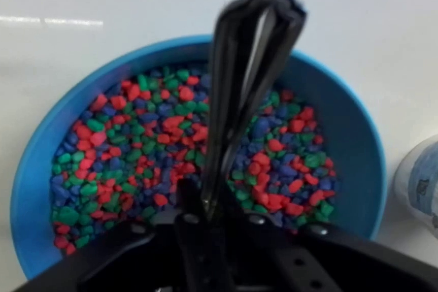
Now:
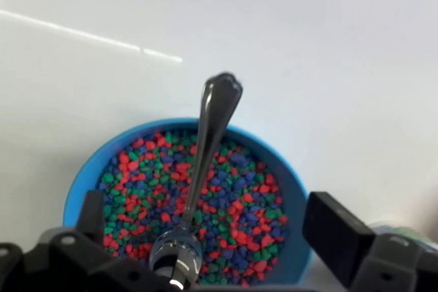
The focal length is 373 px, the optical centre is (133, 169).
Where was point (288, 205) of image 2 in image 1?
[333, 143]
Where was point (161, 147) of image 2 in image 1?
[135, 100]
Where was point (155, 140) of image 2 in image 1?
[124, 93]
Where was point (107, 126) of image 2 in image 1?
[46, 92]
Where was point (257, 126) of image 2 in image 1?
hidden
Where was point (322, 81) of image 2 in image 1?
out of view
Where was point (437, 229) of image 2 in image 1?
out of view
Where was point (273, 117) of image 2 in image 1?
hidden
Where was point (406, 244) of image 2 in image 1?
on the gripper
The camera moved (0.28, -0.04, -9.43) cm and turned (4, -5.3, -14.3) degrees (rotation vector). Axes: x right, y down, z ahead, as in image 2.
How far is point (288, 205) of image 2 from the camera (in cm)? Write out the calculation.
Match in image 1: (333, 143)
Lens distortion: small
With the camera's turn undone = (333, 143) rotated by (-4, 5.3, 14.3) degrees = (377, 226)
Shift in x = 377 - 288 = 89 px
Pixels from centre = 377 - 133 = 244 px
Depth = (focal length * move right - pixels from centre * move ahead) / shift = (373 * 0.28 - 244 * (-9.43)) / 89 = (104.44 - (-2300.92)) / 89 = 2405.36 / 89 = 27.0 cm
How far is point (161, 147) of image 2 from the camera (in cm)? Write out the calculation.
Match in image 1: (135, 100)
Lens distortion: small
With the camera's turn undone = (135, 100) rotated by (-4, 5.3, 14.3) degrees = (183, 133)
Shift in x = 183 - 161 = 22 px
Pixels from centre = 183 - 133 = 50 px
Depth = (focal length * move right - pixels from centre * move ahead) / shift = (373 * 0.28 - 50 * (-9.43)) / 22 = (104.44 - (-471.5)) / 22 = 575.94 / 22 = 26.2 cm
